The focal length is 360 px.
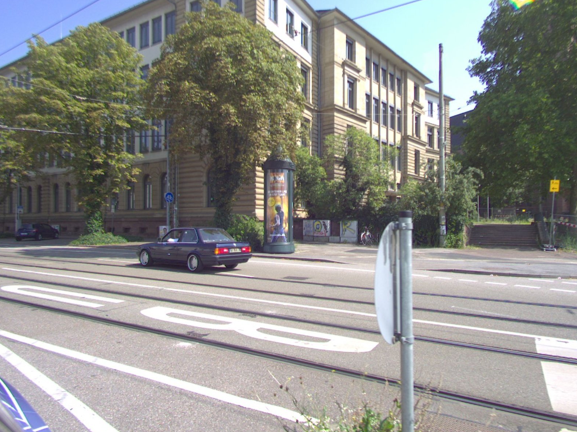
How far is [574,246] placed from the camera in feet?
65.9

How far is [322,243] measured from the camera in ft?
79.5

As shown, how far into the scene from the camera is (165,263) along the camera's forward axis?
38.4 feet

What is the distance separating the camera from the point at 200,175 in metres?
27.6

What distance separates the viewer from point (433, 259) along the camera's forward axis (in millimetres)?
15946

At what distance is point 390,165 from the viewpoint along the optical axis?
2670cm

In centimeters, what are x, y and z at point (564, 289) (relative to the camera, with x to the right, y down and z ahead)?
(604, 158, 780)

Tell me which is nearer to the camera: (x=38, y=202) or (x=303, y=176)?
(x=303, y=176)

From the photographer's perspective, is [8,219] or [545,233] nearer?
[545,233]

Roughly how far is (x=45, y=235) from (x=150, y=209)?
30.0 ft

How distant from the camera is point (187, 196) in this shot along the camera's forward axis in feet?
92.6

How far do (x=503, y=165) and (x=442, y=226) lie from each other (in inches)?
320

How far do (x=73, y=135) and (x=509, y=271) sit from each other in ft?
85.7

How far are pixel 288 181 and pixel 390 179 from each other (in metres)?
9.73

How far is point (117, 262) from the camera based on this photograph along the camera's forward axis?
14350 millimetres

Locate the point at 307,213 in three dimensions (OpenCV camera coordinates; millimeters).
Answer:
(1387, -175, 27028)

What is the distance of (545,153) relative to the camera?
73.4 feet

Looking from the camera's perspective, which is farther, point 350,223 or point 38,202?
point 38,202

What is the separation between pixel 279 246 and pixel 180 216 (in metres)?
13.9

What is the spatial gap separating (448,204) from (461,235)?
209cm

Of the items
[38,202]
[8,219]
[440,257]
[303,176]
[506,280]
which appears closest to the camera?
[506,280]

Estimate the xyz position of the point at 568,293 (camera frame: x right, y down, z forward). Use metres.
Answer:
(5.89, 1.58, 7.48)

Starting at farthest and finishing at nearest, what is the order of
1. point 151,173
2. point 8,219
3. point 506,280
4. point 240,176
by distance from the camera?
1. point 8,219
2. point 151,173
3. point 240,176
4. point 506,280
